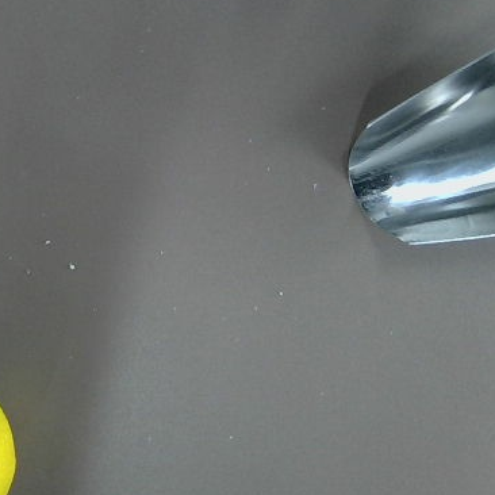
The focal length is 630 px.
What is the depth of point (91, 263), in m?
0.35
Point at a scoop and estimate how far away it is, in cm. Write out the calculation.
Position in the image: (479, 152)
Opposite edges: (463, 66), (485, 236)
Size in the image = sqrt((485 - 463)^2 + (236 - 66)^2) = 171 px
Physical size ≈ 8.7 cm
Distance = focal length * physical size / size in the image = 630 * 8.7 / 171 = 32.1 cm
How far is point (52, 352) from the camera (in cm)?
35.6
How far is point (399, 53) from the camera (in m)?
0.34
